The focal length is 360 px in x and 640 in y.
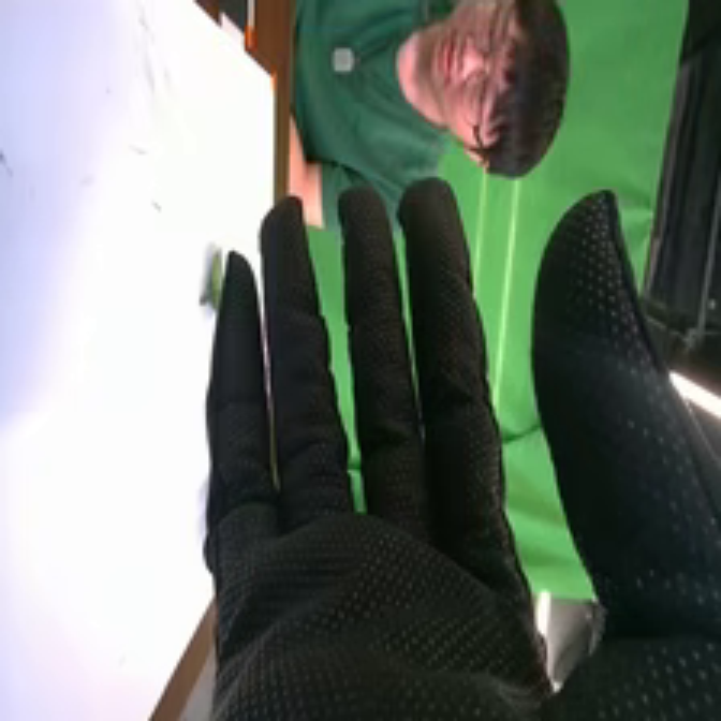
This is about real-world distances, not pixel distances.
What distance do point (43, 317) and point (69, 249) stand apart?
0.023 metres

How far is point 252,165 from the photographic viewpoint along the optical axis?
14.90 inches

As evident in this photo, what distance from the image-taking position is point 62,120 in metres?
0.175

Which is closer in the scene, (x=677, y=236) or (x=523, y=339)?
(x=523, y=339)

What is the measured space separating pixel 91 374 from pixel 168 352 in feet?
0.215

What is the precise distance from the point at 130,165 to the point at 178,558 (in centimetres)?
17.4

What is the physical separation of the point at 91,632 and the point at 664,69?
158.7 cm

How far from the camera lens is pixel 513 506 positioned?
1392 mm

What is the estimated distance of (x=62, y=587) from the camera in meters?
0.191

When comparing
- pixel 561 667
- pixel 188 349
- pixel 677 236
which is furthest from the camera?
pixel 561 667

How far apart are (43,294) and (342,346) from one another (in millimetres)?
1220

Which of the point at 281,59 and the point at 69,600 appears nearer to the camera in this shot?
the point at 69,600

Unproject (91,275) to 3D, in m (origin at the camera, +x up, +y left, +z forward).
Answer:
(0.025, 0.149, 0.197)

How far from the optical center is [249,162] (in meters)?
0.370

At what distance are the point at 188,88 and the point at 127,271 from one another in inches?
3.79

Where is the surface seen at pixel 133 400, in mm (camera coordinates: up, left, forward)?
(-16, 149, 233)

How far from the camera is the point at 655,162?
1.185m

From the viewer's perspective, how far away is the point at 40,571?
179 millimetres

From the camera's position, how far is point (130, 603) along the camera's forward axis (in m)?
0.242

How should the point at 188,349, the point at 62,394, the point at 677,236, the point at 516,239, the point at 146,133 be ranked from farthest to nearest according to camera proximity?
1. the point at 677,236
2. the point at 516,239
3. the point at 188,349
4. the point at 146,133
5. the point at 62,394

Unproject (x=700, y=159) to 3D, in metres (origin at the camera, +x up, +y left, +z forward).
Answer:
(0.648, -1.948, 2.093)

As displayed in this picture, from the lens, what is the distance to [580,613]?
304.1 cm

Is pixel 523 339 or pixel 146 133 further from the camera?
pixel 523 339
